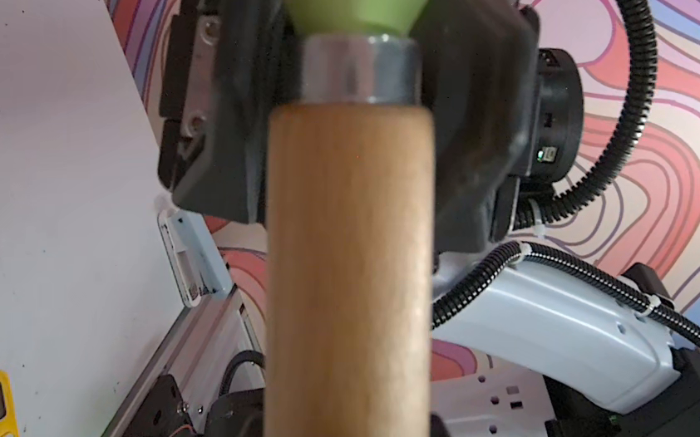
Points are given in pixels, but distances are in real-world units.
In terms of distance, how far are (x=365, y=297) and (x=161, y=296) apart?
54.0 cm

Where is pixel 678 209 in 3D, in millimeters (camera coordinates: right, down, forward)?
(375, -14, 654)

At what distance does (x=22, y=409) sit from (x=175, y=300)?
0.720 feet

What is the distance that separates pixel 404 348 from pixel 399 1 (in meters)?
0.042

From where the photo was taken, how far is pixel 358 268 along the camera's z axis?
7.0cm

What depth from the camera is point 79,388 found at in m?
0.438

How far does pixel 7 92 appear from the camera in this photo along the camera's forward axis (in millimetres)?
408

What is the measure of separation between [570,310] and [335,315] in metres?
0.296

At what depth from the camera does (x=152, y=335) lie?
0.544 m

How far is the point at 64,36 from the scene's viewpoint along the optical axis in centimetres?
48.6

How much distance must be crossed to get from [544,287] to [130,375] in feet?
1.172

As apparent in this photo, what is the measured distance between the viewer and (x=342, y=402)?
2.85 inches

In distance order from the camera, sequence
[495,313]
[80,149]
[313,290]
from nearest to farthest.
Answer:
1. [313,290]
2. [495,313]
3. [80,149]

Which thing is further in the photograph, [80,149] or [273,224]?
[80,149]

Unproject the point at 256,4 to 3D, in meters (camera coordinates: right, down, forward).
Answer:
(-0.012, -0.027, 0.070)

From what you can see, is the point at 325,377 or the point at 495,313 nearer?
the point at 325,377

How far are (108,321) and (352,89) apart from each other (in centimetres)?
47.1

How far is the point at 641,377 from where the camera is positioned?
35.4cm

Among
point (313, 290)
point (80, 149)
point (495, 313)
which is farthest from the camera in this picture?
point (80, 149)

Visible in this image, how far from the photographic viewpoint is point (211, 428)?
0.436m

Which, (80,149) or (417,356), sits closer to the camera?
(417,356)

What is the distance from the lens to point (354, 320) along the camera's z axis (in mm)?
71

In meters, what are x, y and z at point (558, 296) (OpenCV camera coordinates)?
(0.119, 0.039, 0.333)
